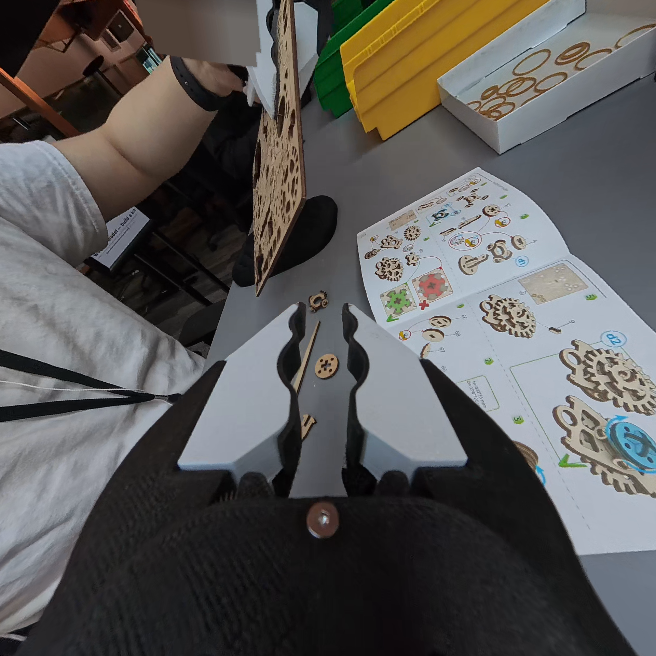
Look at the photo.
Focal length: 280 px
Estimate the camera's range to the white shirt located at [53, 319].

29.8 cm

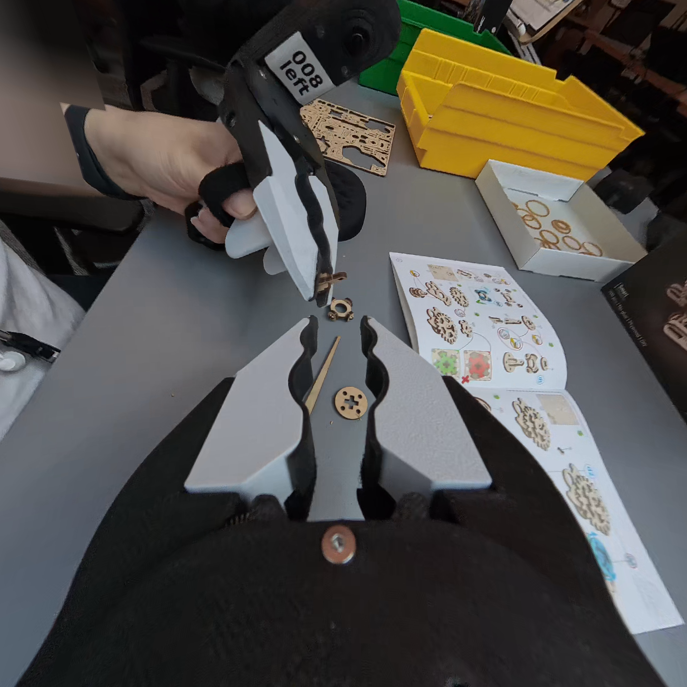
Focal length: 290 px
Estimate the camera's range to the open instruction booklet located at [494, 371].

24.1 cm

